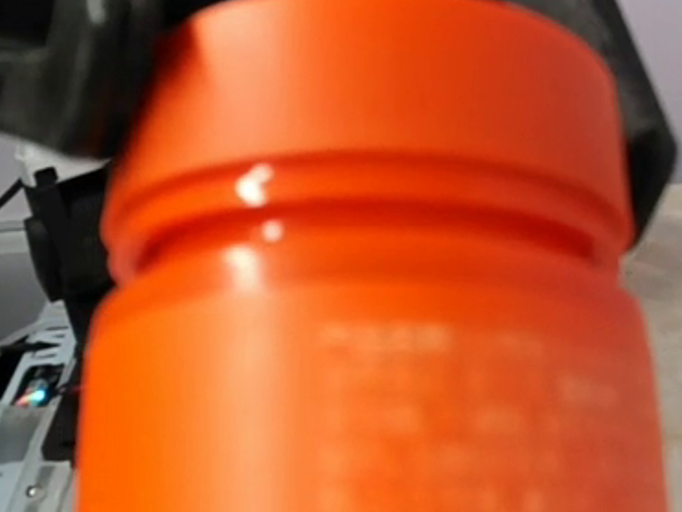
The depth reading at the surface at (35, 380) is 613 millimeters.
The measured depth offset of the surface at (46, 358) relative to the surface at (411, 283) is 568 millimeters.
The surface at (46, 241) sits 516 millimeters from the camera.
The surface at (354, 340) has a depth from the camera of 62 millimeters.
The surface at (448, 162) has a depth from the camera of 69 millimeters.
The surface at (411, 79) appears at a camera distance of 71 millimeters.
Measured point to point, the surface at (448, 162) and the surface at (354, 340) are 16 millimeters apart.
